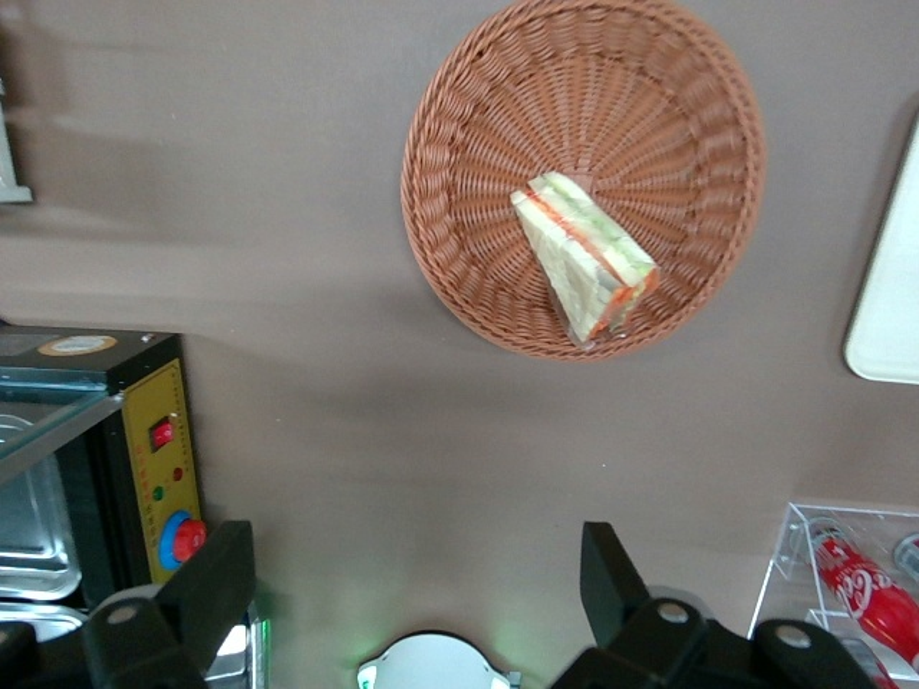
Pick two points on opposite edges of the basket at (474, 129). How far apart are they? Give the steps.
Real span: about 29.3 cm
Opposite edges: (402, 180), (763, 180)
Span in the image = 763 - 402 = 361 px
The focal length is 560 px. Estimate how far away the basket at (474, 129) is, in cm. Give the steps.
Distance = focal length * real span / span in the image = 560 * 29.3 / 361 = 45.5 cm
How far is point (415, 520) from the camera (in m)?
0.620
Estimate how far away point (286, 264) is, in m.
0.538
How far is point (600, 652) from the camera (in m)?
0.087
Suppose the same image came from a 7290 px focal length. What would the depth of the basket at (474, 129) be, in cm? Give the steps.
Distance = focal length * real span / span in the image = 7290 * 29.3 / 361 = 591.7 cm
